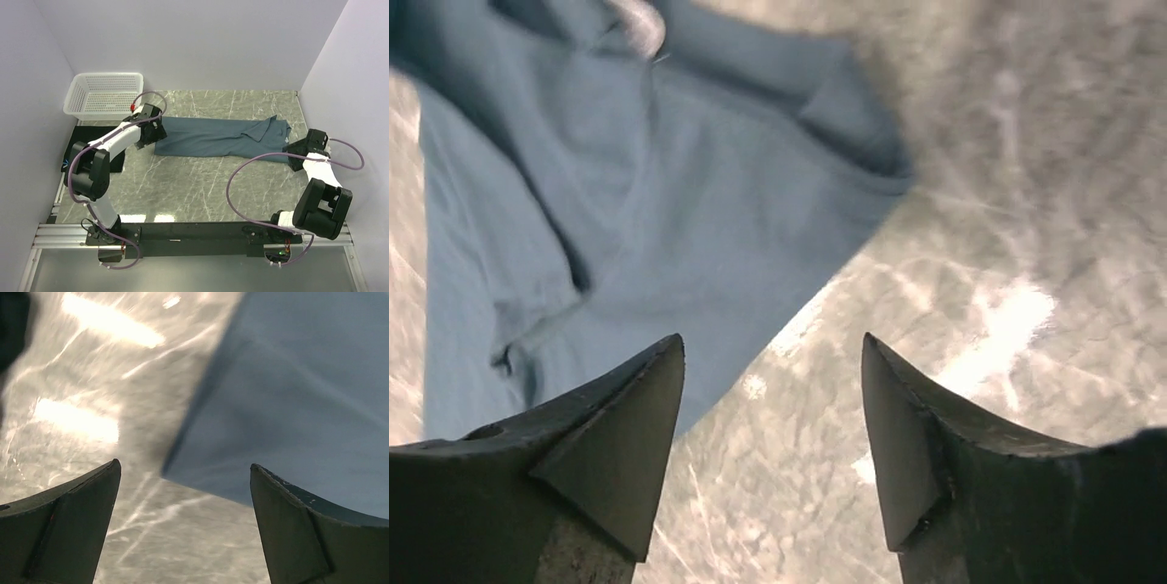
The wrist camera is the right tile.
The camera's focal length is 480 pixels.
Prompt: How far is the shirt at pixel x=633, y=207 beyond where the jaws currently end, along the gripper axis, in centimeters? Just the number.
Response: 8.5

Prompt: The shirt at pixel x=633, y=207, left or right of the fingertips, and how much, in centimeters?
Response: left 6.5

